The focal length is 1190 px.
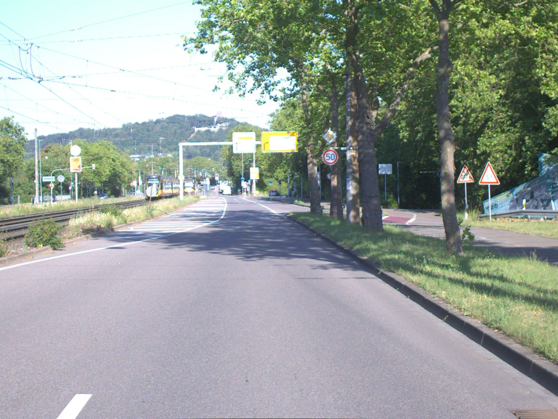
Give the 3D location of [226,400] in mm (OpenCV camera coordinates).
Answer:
(-377, 1369, 8650)

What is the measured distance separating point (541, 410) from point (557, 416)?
0.19 meters

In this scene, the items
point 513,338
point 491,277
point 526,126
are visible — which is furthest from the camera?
point 526,126

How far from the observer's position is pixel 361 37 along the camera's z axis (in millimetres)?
35408

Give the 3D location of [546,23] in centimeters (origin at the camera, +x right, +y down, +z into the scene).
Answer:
(809, -557, 3625)

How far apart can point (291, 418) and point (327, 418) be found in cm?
25

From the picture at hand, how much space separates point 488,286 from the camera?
1614 centimetres

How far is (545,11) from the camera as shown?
3554 cm

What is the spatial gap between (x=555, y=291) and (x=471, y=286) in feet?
3.64

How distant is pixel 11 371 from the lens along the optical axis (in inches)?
391

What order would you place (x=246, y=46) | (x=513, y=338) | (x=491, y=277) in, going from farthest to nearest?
(x=246, y=46), (x=491, y=277), (x=513, y=338)

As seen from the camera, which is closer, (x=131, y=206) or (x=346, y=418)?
(x=346, y=418)

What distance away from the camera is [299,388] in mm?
9414

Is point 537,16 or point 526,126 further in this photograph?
point 526,126

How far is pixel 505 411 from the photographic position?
8459 mm

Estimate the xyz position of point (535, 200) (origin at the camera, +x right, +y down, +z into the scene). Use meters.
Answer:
(13.96, -0.50, 65.13)

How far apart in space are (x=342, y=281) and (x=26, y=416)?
12.2m

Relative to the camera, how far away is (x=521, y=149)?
67.0m

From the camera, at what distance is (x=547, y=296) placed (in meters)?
15.1

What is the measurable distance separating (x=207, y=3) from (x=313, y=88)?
36.5ft

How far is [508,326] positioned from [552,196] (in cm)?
5527

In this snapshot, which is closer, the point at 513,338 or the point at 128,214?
the point at 513,338

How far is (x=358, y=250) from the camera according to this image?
27.8 m
